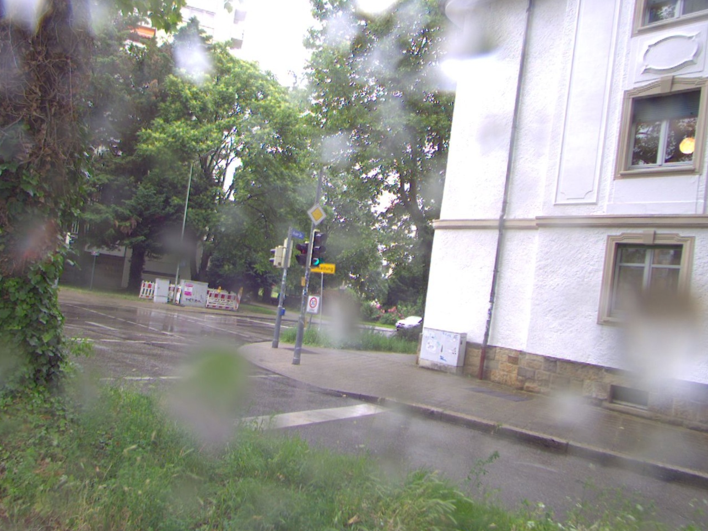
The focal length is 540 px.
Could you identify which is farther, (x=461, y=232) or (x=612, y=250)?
(x=461, y=232)

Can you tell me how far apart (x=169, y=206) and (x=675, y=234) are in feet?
93.7

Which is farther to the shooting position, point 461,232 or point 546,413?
point 461,232

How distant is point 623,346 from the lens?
11604 mm

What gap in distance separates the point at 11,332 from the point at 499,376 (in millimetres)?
11500

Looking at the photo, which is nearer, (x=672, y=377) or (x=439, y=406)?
(x=439, y=406)

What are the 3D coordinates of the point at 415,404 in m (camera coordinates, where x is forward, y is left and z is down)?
(9.33, -1.02, 2.28)

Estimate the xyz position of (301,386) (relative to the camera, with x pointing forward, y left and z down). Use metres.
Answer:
(10.10, 1.00, 2.19)

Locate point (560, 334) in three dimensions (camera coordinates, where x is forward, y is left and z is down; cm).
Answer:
(1245, -451, 147)

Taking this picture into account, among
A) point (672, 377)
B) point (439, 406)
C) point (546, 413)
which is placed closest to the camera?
point (439, 406)

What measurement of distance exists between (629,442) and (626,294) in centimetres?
446

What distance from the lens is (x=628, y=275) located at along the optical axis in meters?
12.3

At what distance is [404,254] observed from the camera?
2436 cm

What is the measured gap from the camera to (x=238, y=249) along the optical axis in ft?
136

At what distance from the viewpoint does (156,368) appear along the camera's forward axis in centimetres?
925

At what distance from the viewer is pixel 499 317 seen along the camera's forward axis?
1376 cm

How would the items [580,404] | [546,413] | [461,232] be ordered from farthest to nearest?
[461,232], [580,404], [546,413]

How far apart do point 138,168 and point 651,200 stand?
97.4 feet

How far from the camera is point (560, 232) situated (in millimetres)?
12752

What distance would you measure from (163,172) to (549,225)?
25.9m

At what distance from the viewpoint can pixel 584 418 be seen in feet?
33.0

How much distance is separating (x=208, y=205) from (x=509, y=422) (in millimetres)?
28982

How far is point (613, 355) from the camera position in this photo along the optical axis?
38.4ft
